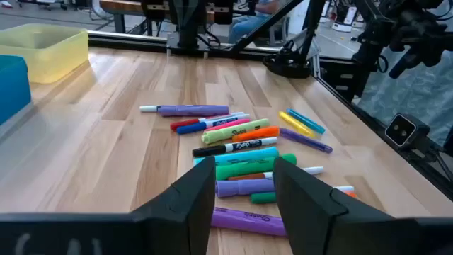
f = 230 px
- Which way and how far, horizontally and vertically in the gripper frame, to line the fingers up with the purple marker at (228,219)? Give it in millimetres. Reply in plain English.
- To line the gripper up with the purple marker at (228,219) in its own frame, it should move 9 mm to the left and 107 mm down.
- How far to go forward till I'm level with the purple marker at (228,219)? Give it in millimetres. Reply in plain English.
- The approach-axis offset between the TCP and the purple marker at (228,219) is 88 mm.
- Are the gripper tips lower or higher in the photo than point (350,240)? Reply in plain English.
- In the photo, the gripper tips appear higher than point (350,240).
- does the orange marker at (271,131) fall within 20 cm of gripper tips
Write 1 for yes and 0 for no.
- 0
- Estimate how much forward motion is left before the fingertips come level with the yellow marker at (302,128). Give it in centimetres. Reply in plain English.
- Counting only the direction the gripper points, the yellow marker at (302,128) is ahead of the jaw tips by 28.4 cm.
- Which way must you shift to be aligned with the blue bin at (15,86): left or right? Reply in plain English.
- Aligning the TCP with the blue bin at (15,86) requires a shift to the left.
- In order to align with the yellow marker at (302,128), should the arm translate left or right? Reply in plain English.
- Relative to my fingers, the yellow marker at (302,128) is on my right.
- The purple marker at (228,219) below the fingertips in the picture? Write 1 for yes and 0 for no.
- 1.
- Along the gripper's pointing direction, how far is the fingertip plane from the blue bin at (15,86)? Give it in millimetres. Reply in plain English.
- The gripper's remaining advance to be level with the blue bin at (15,86) is 247 mm.
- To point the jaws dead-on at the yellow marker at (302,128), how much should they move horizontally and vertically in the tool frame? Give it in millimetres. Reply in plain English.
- The alignment correction needed for the yellow marker at (302,128) in the tool frame is 120 mm to the right and 80 mm down.
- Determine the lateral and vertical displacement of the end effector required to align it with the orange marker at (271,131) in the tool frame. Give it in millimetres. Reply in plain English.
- The alignment correction needed for the orange marker at (271,131) in the end effector's frame is 61 mm to the right and 77 mm down.
